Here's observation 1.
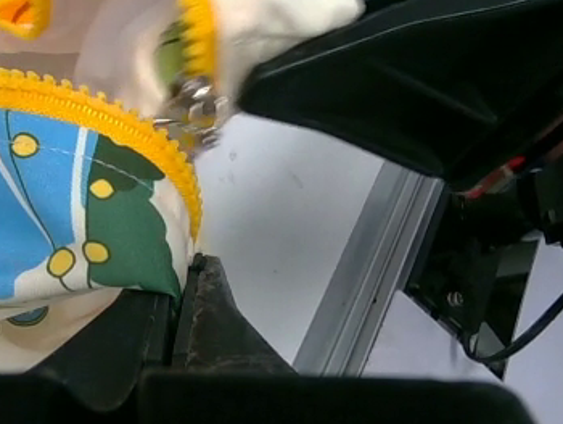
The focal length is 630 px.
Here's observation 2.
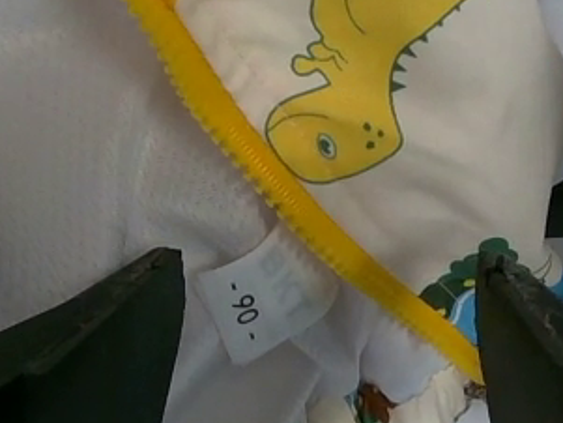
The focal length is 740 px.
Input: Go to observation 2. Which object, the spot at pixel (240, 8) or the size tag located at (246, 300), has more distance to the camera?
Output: size tag located at (246, 300)
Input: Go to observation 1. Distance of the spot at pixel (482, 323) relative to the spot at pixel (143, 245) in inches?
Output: 17.4
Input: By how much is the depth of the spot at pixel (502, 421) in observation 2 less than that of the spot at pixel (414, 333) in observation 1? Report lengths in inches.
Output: 13.9
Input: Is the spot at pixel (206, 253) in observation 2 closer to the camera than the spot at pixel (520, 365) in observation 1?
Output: yes
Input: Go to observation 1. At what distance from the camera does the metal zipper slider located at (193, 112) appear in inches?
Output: 5.7
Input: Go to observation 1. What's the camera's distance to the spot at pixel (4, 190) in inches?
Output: 4.5
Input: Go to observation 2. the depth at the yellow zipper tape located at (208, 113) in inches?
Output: 5.7
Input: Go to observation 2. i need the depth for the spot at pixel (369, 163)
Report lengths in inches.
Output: 6.0
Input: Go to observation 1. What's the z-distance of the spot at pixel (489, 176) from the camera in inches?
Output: 7.9
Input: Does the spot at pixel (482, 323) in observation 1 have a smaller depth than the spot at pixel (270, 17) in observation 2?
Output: no
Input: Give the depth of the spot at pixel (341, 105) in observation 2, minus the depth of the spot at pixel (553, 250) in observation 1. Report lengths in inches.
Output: -17.8
